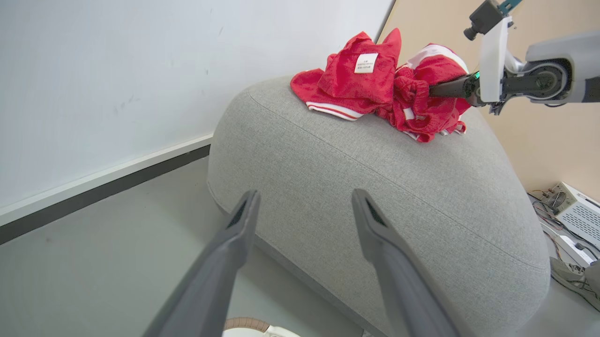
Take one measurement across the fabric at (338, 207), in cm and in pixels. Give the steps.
Actual size ≈ 52.8 cm
Opposite edges: (209, 185), (544, 243)
Size in the image = √((544 - 209)² + (243 - 185)²) = 340 px
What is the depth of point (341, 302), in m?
0.386
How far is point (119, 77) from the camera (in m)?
0.392
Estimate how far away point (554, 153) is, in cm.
119.0
